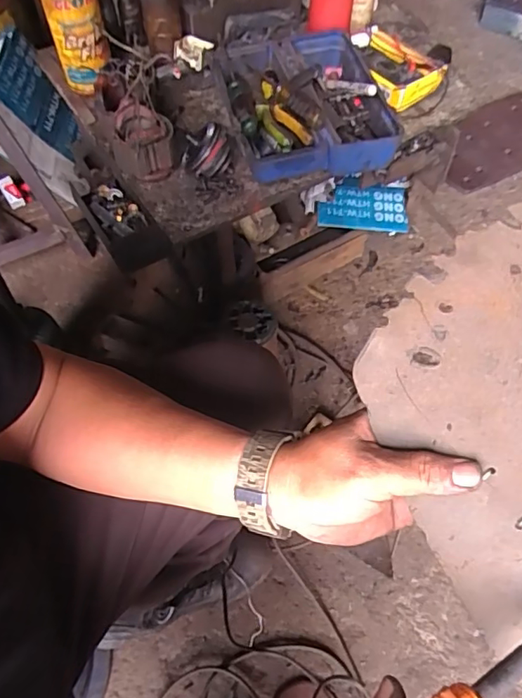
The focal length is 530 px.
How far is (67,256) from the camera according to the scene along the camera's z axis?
3.751 feet

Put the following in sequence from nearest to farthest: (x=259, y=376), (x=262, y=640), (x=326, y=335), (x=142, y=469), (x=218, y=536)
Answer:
(x=142, y=469) → (x=259, y=376) → (x=218, y=536) → (x=262, y=640) → (x=326, y=335)

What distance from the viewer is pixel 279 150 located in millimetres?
783

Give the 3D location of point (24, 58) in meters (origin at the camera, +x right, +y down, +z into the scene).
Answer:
(-0.486, -0.596, 1.127)

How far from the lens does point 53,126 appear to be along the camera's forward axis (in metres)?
1.20

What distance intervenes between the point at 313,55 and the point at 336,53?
0.127ft

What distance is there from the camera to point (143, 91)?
2.605 ft

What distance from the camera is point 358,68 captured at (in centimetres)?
90.6

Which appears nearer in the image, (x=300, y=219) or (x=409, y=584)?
(x=409, y=584)

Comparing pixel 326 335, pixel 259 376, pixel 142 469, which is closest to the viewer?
pixel 142 469

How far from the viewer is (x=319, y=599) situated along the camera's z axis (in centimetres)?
78.9

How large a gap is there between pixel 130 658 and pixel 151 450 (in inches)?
21.60

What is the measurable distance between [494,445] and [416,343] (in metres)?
0.07

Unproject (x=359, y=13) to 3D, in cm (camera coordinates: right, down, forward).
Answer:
(17.9, -60.6, 99.4)

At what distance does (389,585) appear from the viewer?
80.2 centimetres

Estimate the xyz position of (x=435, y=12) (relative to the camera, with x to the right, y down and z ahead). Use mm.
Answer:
(546, -1044, 1702)

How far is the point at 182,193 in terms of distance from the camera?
2.681 feet

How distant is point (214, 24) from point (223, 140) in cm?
30.7

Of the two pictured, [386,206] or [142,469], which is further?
[386,206]

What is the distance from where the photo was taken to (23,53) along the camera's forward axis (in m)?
1.12

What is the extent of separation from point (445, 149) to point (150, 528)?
75.8cm

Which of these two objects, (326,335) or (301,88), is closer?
(301,88)

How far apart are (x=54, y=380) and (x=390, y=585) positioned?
2.090ft
